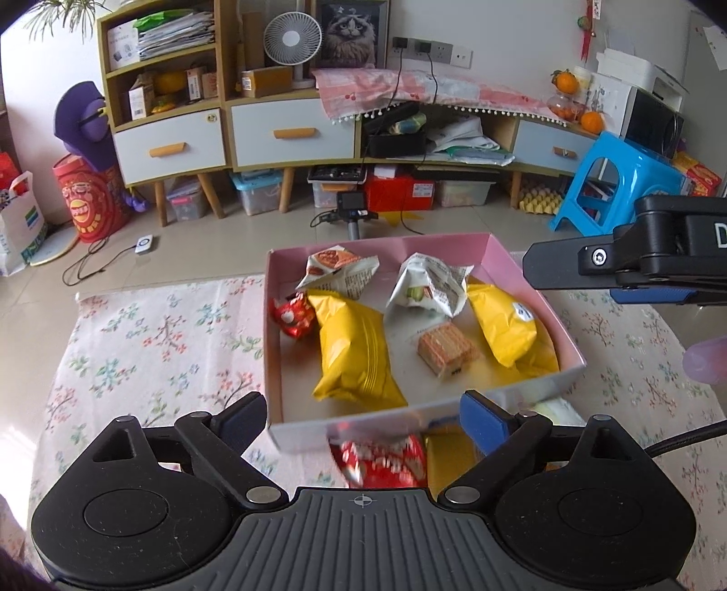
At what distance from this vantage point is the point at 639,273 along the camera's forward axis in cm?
6.9

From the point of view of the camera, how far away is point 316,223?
3.400 ft

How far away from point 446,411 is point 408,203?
3.263 feet

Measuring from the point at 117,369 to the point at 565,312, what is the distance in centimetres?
49.1

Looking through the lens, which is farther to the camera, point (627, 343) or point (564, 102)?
point (564, 102)

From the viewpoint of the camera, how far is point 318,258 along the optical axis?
308 millimetres

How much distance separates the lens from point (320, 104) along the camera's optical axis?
32.42 inches

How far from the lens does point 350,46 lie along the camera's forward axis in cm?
89.1

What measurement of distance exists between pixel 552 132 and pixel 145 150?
135.5 cm

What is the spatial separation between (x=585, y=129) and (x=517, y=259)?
1130mm

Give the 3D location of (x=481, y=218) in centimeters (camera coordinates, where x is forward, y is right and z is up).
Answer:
(113.5, 41.8, 34.1)

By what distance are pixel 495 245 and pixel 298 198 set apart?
0.909 meters

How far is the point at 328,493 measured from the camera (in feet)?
0.198

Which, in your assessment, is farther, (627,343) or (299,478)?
(627,343)

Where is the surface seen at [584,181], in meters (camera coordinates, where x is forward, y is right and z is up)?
(0.959, 0.782, 0.472)

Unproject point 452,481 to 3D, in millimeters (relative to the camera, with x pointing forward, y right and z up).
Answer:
(193, 56, -106)

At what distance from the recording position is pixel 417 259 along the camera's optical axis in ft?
1.037

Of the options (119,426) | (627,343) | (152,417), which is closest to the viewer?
(119,426)

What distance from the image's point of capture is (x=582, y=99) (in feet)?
3.324

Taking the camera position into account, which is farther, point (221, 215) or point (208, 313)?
point (221, 215)

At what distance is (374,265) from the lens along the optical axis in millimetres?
309

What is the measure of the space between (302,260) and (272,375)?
0.477 feet

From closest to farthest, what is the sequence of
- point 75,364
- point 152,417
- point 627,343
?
1. point 152,417
2. point 75,364
3. point 627,343
